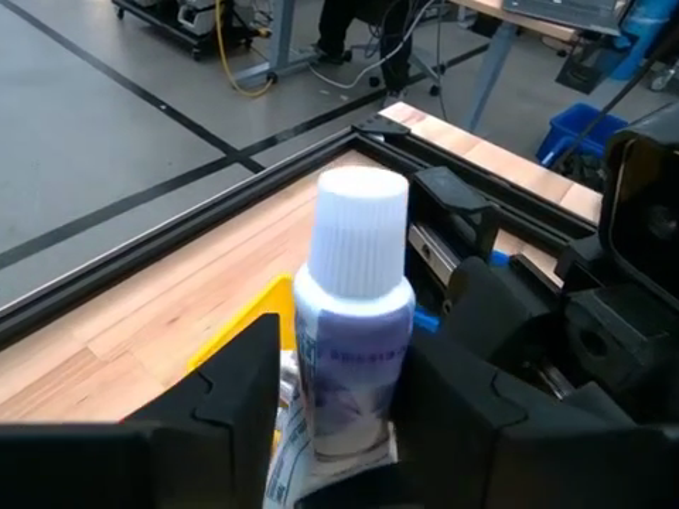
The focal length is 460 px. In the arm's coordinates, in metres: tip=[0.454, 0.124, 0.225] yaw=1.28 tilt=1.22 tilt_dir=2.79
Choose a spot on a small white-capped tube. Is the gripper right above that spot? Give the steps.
Small white-capped tube: pixel (352, 332)
Where the gripper would land: (334, 338)
Error right in the picture ≈ -0.004 m
Error up in the picture ≈ -0.019 m
Picture right, in the arm's axes = (cos(yaw), sin(yaw)) = (cos(1.28), sin(1.28)) = (0.287, 0.958)
Picture up, in the arm's axes = (-sin(yaw), cos(yaw)) = (-0.958, 0.287)
Move = error right * picture right + error up * picture up = -0.004 * (0.287, 0.958) + (-0.019) * (-0.958, 0.287) = (0.017, -0.009) m
Goal = tip + move = (0.454, 0.124) + (0.017, -0.009) = (0.471, 0.115) m
Distance to move = sqrt(0.017^2 + (-0.009)^2) = 0.019 m
Lined up (within 0.02 m)? 0.019 < 0.02, so yes
